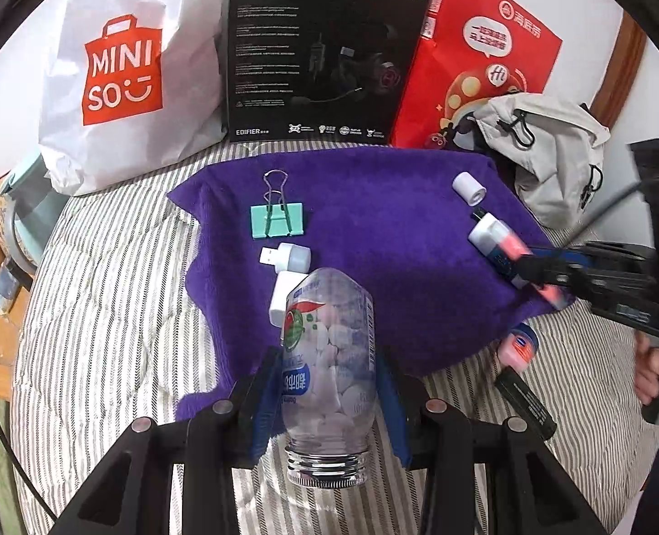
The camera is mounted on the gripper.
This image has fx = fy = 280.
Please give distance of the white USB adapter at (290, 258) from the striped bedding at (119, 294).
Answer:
Around 14.7 centimeters
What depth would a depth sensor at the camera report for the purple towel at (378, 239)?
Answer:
Around 23.9 centimeters
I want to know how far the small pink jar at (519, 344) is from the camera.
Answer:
Around 18.0 centimeters
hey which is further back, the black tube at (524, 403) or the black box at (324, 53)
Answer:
The black box
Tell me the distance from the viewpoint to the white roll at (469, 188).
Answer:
Around 28.0 centimeters
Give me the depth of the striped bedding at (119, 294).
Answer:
Around 18.0 centimeters
